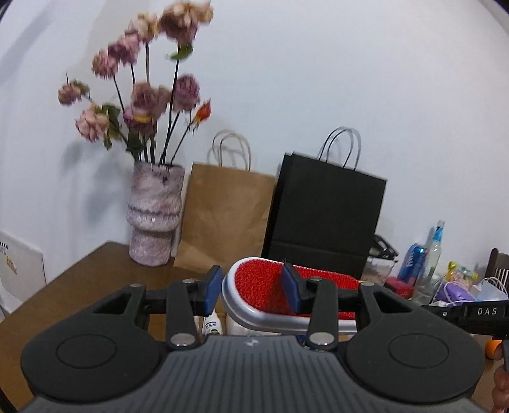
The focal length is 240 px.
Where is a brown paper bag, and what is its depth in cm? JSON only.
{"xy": [226, 207], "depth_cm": 55.3}
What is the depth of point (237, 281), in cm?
14.5
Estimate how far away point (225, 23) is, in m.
0.512
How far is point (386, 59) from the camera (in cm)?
54.6
